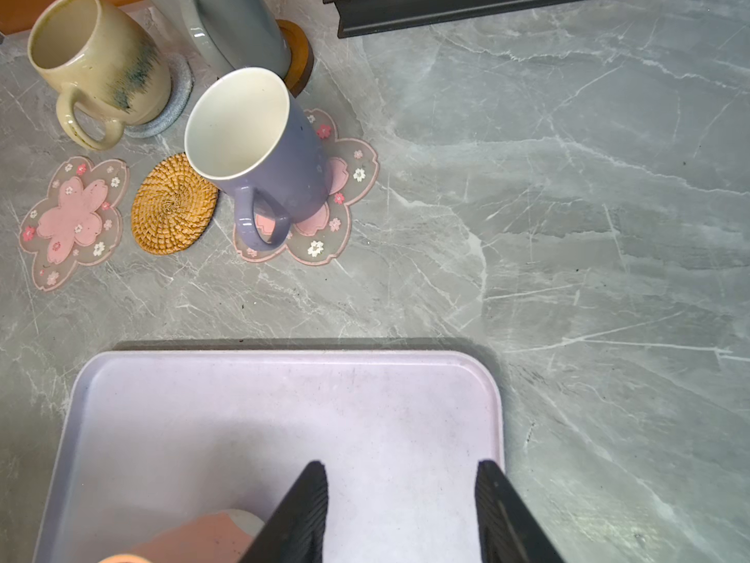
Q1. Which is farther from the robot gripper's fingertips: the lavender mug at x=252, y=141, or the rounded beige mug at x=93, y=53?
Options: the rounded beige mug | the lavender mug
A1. the rounded beige mug

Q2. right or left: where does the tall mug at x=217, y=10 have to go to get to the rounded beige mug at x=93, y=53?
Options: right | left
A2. left

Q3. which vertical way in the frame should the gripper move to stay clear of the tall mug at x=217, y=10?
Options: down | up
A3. down

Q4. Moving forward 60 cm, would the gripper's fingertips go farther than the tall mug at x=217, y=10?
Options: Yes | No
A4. Yes

